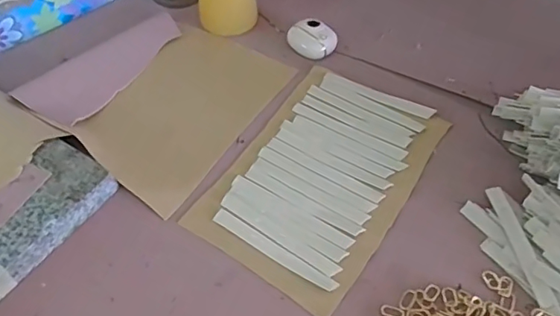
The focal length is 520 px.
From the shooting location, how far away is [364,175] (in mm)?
472

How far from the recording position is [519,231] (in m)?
0.421

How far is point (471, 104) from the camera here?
1.711 ft

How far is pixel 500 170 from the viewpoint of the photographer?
472 mm

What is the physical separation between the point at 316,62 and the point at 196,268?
26.5 centimetres

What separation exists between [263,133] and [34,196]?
0.207 m

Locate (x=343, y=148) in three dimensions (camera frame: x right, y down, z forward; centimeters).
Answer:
(6.0, -0.9, 49.3)

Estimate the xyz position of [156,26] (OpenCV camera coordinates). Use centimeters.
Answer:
(-13.9, -14.8, 58.9)

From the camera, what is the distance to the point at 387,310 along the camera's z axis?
1.277 feet

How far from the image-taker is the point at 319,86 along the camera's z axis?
541mm

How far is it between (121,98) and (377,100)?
0.259 m

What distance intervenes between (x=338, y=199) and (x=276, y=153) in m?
0.074

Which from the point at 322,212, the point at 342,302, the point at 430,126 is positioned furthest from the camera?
the point at 430,126

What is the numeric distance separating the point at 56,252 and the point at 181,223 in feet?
0.333

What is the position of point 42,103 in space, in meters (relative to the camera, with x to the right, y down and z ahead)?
(-0.232, -0.053, 0.510)

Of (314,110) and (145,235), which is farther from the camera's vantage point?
(314,110)

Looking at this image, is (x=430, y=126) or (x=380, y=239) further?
(x=430, y=126)

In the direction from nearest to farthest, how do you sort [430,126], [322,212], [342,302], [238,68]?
[342,302] → [322,212] → [430,126] → [238,68]

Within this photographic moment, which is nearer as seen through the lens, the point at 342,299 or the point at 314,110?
the point at 342,299

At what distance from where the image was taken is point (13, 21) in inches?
22.28

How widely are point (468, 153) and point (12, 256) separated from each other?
0.396 metres

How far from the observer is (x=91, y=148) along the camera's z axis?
46.2cm

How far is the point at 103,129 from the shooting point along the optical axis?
48.9 centimetres
